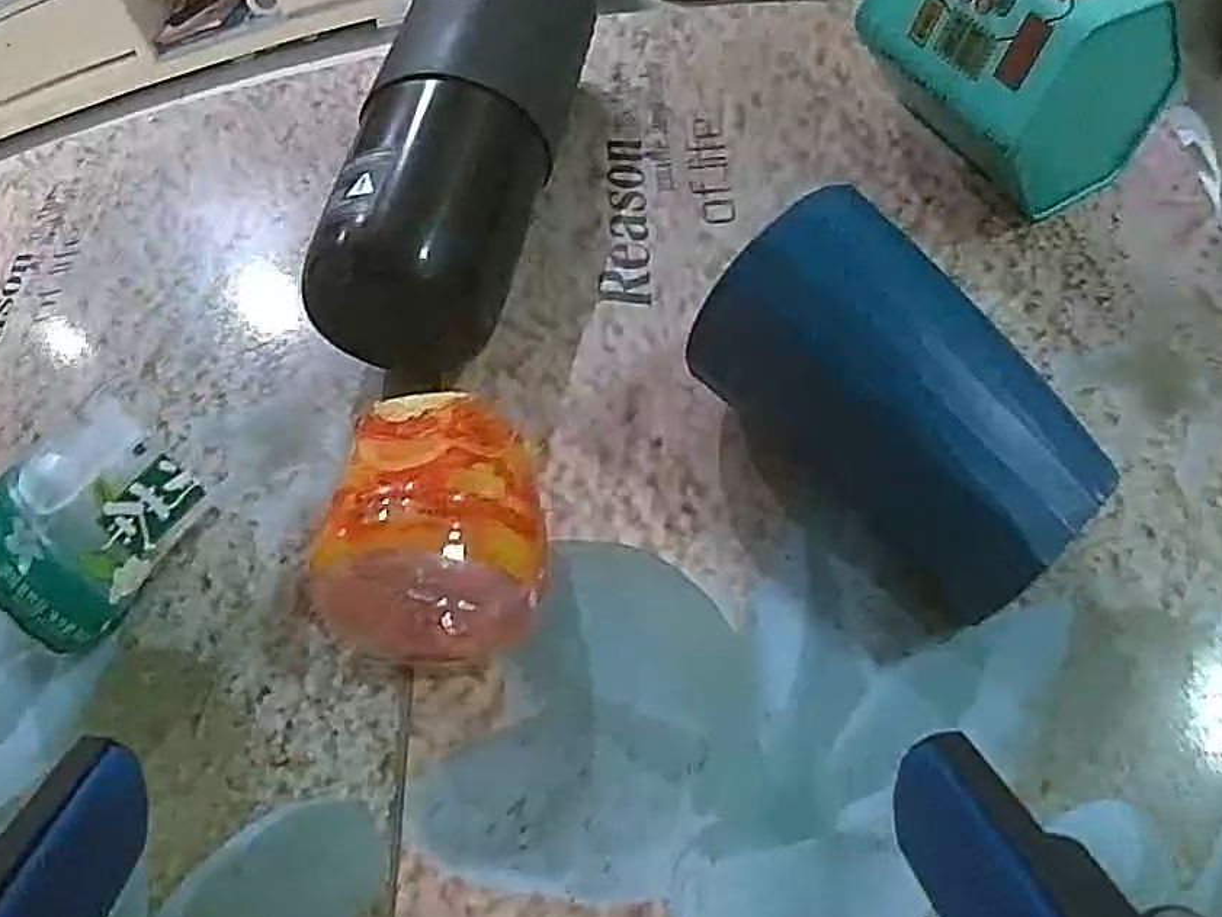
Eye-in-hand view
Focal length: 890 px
To reach the teal tin at pixel (1022,57), the black tumbler would have to move horizontally in the image, toward the right.
The teal tin at pixel (1022,57) sits, compared with the orange cup, to the right in the photo.
If the robot picked up the low cabinet at pixel (85,21), it would carry it to the teal tin at pixel (1022,57) by moving it to the right in the frame.
Toward the orange cup, the teal tin at pixel (1022,57) must move in the image in this vertical direction: down.
the low cabinet at pixel (85,21) is the destination; in depth from the camera, the teal tin at pixel (1022,57) goes farther
